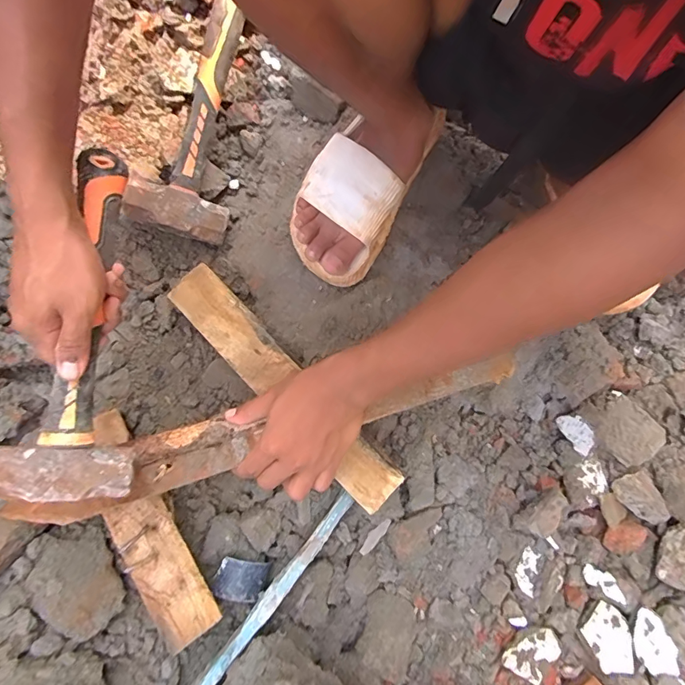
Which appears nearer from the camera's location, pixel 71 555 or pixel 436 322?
pixel 436 322

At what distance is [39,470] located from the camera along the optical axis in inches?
12.65

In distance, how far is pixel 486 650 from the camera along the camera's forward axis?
49.4 cm

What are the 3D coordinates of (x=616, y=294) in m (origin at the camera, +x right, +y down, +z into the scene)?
(0.161, -0.028, 0.261)

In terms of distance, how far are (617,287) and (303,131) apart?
0.464 metres

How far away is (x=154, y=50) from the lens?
543 millimetres

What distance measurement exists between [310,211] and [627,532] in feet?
1.724

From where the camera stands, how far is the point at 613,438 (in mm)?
557

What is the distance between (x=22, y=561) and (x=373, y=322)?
0.441 meters

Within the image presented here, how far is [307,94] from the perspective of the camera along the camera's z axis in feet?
1.882

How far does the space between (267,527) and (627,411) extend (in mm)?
477

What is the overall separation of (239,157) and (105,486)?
42.6 cm

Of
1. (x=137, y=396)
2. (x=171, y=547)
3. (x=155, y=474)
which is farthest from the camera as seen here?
(x=137, y=396)

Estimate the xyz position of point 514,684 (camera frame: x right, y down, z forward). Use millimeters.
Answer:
(187, 372, 483)

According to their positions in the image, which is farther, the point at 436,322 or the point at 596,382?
the point at 596,382

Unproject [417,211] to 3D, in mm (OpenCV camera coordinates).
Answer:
(98, -171, 583)

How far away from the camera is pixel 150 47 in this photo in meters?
0.542

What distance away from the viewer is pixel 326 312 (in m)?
0.537

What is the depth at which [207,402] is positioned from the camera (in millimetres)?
531

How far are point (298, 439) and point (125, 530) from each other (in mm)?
218

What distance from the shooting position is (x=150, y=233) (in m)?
0.531

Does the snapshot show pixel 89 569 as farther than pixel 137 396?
No

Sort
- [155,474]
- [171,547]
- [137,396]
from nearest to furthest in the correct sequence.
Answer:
[155,474], [171,547], [137,396]
